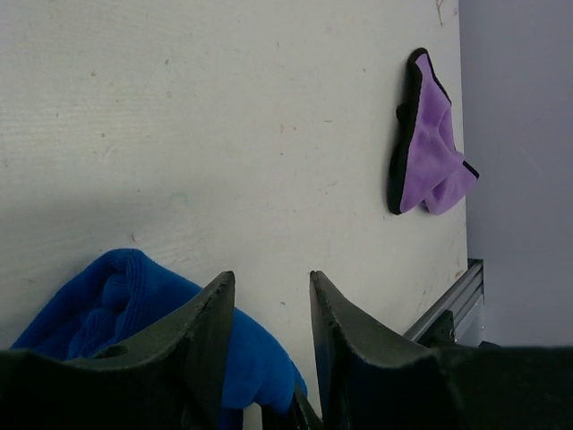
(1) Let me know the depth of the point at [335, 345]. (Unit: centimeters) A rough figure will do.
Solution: 8 centimeters.
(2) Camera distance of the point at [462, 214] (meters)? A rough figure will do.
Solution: 0.62 meters.
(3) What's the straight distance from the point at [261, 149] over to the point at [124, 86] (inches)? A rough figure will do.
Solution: 4 inches.
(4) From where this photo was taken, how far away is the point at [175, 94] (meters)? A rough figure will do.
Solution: 0.21 meters.
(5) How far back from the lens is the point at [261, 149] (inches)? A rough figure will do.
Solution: 10 inches.
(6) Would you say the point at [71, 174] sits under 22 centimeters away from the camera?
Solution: Yes.
